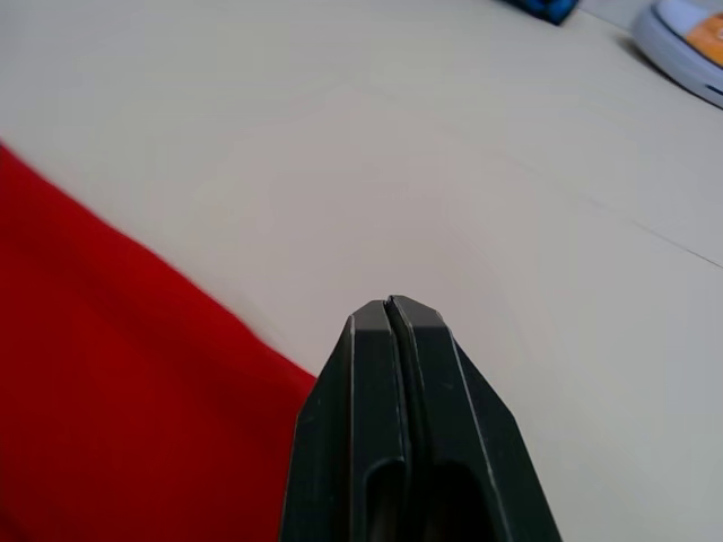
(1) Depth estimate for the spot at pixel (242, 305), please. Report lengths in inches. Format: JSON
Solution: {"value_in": 5.2}
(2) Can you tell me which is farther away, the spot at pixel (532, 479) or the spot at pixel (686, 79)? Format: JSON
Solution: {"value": "spot at pixel (686, 79)"}
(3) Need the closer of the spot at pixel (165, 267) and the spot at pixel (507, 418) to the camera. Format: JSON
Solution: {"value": "spot at pixel (507, 418)"}
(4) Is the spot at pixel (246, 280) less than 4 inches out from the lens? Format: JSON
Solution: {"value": false}
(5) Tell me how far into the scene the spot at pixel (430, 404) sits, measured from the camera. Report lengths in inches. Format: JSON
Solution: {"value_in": 2.4}
